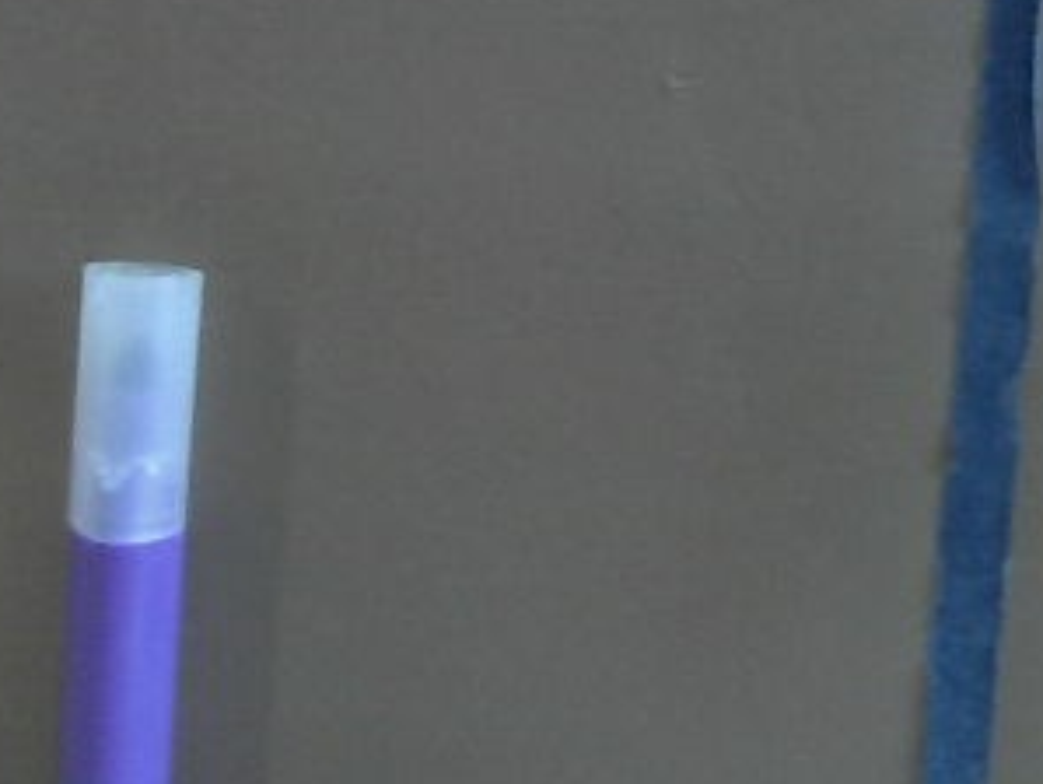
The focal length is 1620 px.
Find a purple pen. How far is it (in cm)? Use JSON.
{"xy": [127, 768], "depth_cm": 21.8}
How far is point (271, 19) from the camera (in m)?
0.208
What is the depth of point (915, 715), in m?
0.222
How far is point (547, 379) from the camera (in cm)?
21.2
